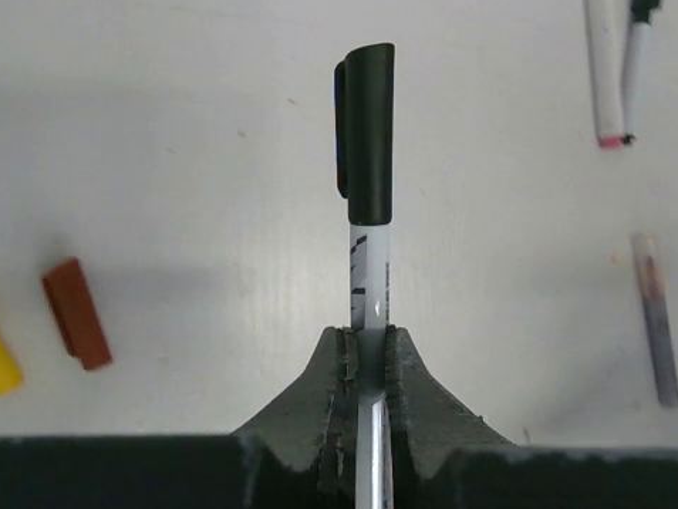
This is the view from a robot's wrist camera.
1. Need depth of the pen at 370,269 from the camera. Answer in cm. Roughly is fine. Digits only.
13
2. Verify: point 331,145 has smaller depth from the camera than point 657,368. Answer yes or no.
Yes
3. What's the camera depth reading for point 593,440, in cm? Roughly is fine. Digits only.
32
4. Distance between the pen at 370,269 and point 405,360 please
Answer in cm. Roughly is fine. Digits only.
3
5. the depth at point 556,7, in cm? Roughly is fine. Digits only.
30
